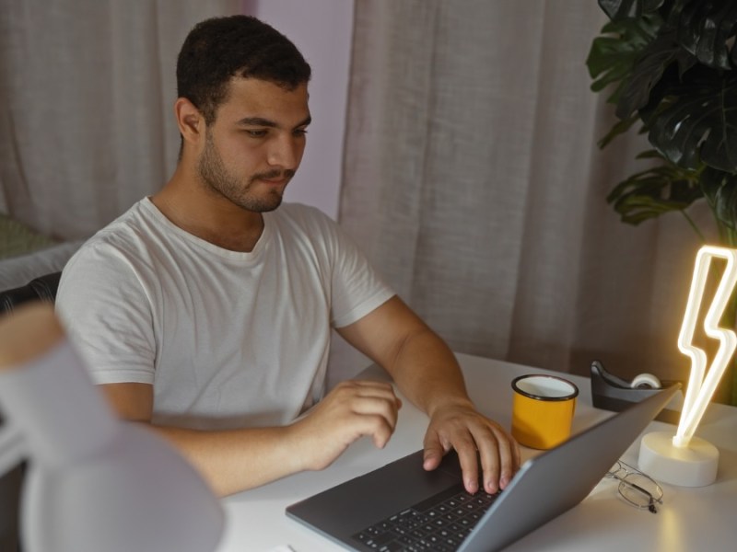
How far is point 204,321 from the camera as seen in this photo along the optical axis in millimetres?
1307

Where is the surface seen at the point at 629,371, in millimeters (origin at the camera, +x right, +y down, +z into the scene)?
(683, 249, 2229)

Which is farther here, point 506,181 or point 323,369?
point 506,181

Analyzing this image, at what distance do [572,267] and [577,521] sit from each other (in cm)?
112

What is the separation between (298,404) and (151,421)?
11.7 inches

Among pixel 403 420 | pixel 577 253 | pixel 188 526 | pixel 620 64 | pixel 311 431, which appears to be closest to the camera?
pixel 188 526

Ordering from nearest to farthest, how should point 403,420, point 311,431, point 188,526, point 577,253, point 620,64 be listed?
point 188,526 < point 311,431 < point 403,420 < point 620,64 < point 577,253

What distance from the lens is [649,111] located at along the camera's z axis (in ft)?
4.97

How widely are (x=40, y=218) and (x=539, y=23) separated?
4.61 feet

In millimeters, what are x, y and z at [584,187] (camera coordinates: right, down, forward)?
(519, -214, 2049)

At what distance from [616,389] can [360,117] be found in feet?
3.32

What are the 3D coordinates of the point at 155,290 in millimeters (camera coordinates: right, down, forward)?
(-309, 21, 1236)

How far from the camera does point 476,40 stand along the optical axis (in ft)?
6.60

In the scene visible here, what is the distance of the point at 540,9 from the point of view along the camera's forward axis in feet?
6.47

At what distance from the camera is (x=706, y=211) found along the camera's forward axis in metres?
2.10

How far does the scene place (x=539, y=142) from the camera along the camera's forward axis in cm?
206

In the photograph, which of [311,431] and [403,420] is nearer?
[311,431]

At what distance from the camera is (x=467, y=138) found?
6.81 feet

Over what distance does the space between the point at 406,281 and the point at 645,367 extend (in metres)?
0.67

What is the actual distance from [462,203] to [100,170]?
38.2 inches

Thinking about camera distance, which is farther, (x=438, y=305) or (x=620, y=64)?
(x=438, y=305)

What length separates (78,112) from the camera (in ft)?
7.38

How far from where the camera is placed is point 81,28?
221 centimetres
